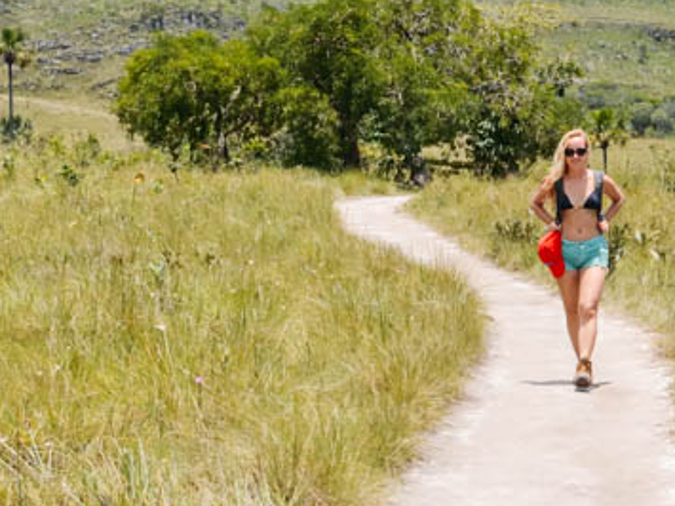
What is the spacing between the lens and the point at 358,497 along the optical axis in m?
5.32

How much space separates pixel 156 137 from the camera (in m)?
40.2

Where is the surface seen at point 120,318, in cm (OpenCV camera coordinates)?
(-145, 44, 806)

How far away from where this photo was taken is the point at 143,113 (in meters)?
40.2

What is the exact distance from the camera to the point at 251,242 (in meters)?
13.0

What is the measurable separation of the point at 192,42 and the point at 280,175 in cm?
1960

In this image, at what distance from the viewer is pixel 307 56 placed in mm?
43002

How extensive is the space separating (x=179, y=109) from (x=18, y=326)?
3204 cm

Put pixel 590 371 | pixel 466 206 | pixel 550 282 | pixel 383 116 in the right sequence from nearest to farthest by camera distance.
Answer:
pixel 590 371
pixel 550 282
pixel 466 206
pixel 383 116

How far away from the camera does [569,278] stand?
29.2 ft

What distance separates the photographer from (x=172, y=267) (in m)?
10.2

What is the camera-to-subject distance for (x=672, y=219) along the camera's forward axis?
1840 cm

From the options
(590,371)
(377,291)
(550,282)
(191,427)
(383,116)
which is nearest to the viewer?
(191,427)

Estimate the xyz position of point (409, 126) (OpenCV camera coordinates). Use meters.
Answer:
(2.37, -4.12, 39.66)

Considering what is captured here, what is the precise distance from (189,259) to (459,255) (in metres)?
7.10

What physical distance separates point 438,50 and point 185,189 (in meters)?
27.4

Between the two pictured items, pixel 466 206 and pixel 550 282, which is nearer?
pixel 550 282

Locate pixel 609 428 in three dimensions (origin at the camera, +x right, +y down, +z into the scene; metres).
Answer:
(1.66, 1.07, 7.25)

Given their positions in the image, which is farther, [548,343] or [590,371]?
[548,343]

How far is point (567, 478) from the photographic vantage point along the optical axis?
618 centimetres

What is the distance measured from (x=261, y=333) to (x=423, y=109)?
31.7 m

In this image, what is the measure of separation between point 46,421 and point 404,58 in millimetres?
36764

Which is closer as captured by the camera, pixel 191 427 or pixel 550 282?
pixel 191 427
